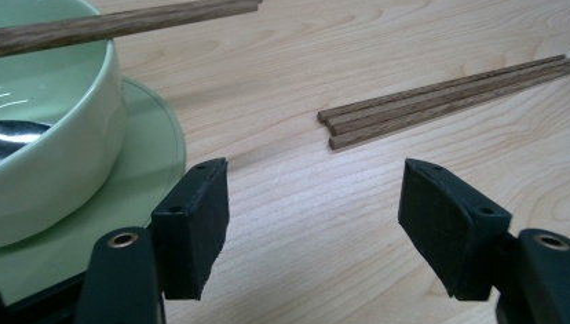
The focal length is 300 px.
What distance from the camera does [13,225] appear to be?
105 millimetres

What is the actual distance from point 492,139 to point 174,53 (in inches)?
9.39

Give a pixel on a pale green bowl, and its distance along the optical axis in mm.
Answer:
(58, 127), 90 mm

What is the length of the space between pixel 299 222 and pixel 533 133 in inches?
7.37

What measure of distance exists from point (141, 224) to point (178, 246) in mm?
90

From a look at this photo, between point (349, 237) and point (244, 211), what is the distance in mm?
56

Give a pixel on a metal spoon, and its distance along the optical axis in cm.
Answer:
(14, 134), 13.2 cm

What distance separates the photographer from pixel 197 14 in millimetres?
126

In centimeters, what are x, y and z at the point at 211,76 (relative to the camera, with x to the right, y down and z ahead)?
(-5.3, -6.2, 21.6)

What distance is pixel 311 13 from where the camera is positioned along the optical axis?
279 millimetres

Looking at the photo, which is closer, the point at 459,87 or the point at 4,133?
the point at 4,133

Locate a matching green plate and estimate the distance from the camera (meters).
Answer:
[148,166], 0.163 meters

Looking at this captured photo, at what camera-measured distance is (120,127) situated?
0.135m

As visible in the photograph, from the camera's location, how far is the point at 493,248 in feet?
0.216

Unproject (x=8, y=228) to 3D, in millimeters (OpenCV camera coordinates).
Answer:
(-98, 23, 105)

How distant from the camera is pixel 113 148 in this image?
0.444 ft

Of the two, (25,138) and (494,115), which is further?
(494,115)

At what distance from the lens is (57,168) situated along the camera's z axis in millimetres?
99

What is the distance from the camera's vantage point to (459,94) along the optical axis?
221 mm
